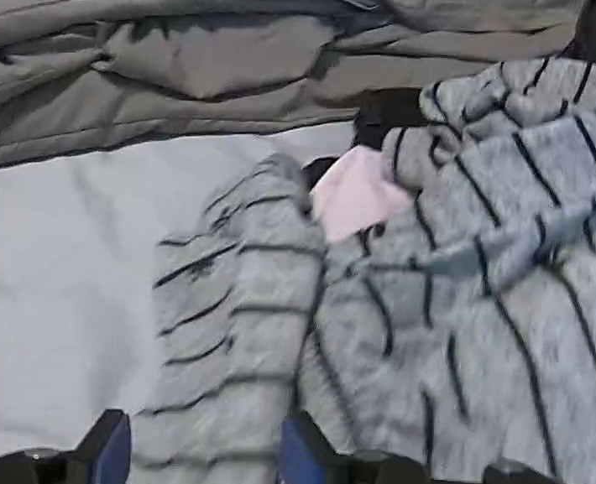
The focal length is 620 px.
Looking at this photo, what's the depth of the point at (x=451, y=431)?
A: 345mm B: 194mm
B
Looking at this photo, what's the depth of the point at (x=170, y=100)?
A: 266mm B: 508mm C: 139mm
B
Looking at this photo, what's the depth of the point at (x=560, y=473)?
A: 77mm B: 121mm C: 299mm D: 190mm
D
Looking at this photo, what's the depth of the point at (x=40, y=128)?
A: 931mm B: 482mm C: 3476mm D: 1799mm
B
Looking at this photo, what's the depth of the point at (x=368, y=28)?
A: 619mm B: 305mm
A
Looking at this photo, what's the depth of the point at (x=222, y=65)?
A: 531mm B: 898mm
A
